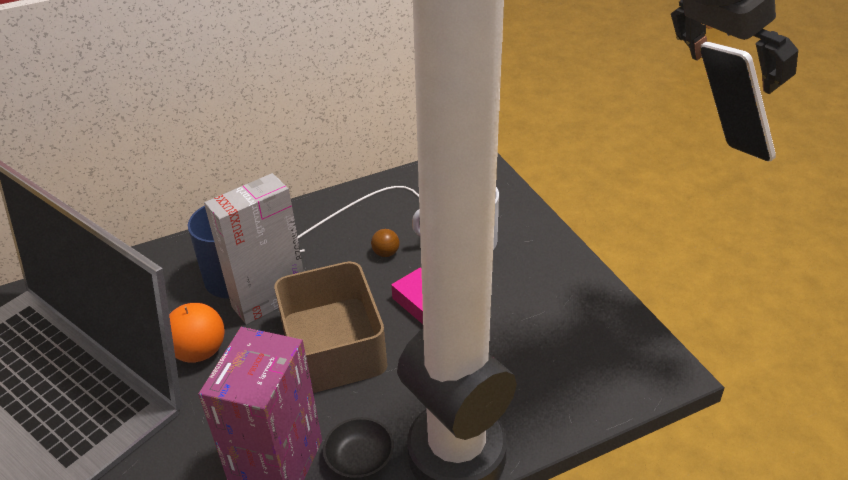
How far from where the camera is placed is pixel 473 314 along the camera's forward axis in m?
0.71

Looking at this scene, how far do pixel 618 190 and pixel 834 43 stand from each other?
1356mm

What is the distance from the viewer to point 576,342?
1018 mm

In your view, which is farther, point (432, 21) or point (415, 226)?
point (415, 226)

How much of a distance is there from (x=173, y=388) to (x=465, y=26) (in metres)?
0.59

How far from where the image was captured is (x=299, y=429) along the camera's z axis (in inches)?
33.14

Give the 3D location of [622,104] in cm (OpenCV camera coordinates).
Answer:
(71.0, -48.5, 291.5)

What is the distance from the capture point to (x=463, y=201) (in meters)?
0.63

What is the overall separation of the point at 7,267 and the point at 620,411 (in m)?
1.04

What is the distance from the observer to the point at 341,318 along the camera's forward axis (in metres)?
1.06

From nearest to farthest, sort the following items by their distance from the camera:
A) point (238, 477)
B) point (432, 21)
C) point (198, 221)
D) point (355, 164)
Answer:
point (432, 21) < point (238, 477) < point (198, 221) < point (355, 164)

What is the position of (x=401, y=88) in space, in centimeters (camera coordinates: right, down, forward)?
(-4.2, -28.1, 150.9)

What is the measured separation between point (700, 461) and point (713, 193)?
996 millimetres

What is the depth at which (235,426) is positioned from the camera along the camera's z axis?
779 mm

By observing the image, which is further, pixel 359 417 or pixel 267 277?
pixel 267 277

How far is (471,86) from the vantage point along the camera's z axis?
0.56 metres

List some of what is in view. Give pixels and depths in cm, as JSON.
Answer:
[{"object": "laptop", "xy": [79, 344], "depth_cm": 102.8}]

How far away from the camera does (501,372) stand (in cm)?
76.9
